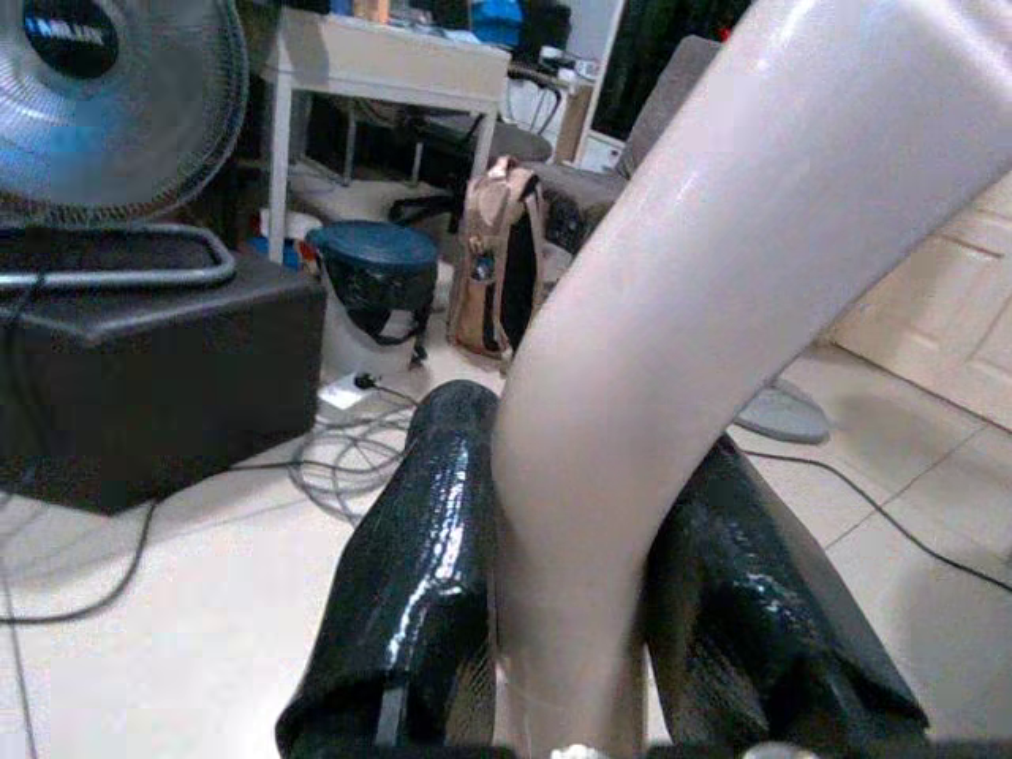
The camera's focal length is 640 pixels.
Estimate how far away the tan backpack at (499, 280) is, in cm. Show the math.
True size ~ 42.5 cm
Edge pixels: (488, 355), (517, 164)
Size in the image = sqrt((517 - 488)**2 + (355 - 164)**2) = 193 px
Depth = focal length * true size / size in the image = 640 * 42.5 / 193 = 140.9 cm
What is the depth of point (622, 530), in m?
0.067
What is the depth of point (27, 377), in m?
0.789
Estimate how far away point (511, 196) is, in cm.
134.7
